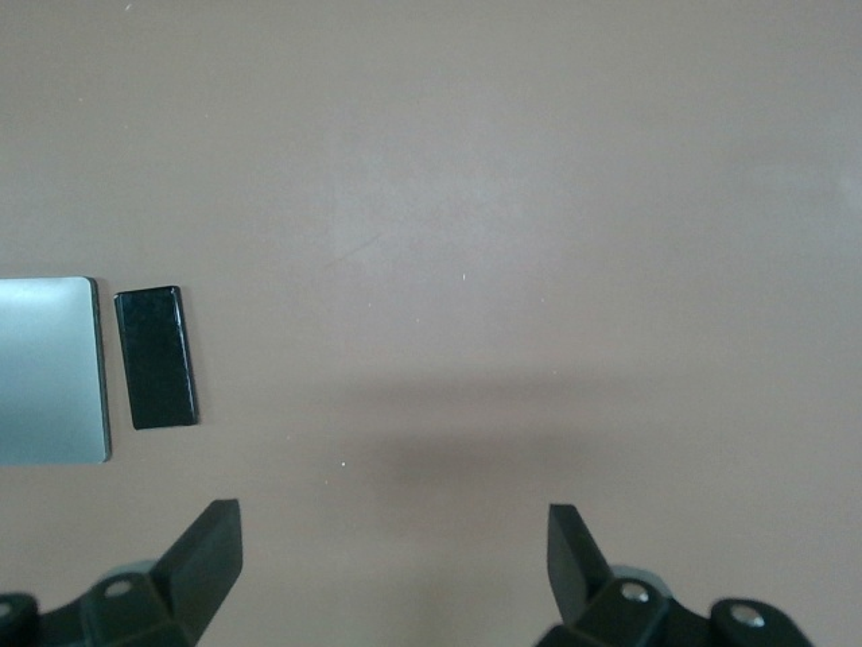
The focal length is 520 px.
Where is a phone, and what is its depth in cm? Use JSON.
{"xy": [154, 340], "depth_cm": 57.9}
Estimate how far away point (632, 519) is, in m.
0.590
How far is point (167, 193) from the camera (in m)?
0.571
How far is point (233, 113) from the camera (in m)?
0.562
